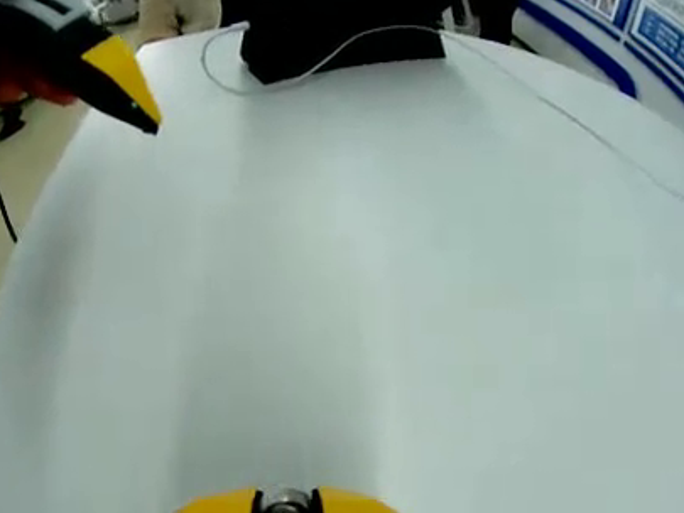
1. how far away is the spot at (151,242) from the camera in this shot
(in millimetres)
193 millimetres
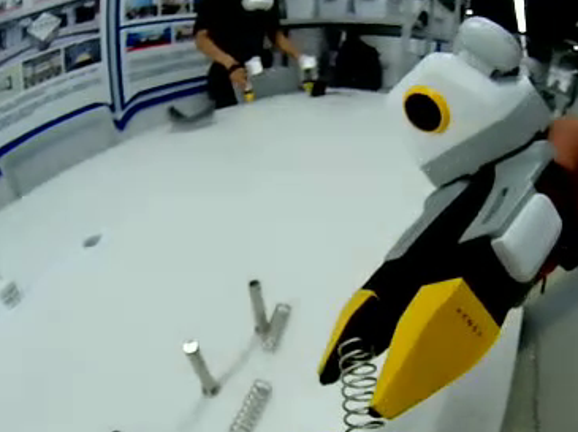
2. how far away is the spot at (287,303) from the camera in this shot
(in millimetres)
343 millimetres
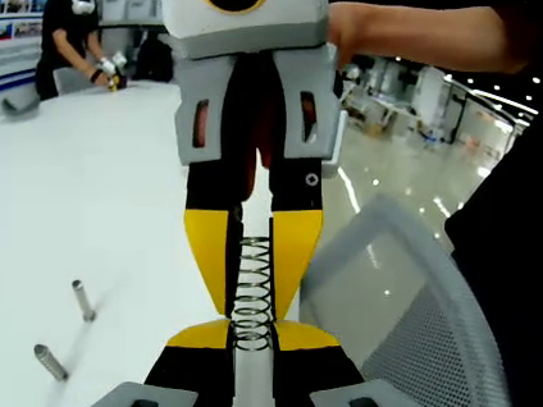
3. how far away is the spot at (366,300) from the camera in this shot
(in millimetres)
298 millimetres
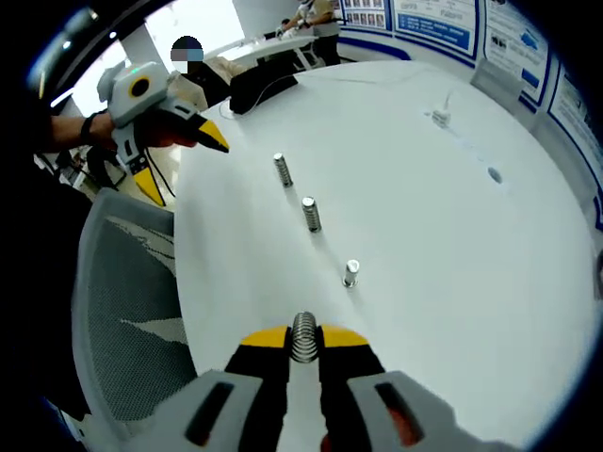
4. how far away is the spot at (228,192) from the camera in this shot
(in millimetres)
315 millimetres
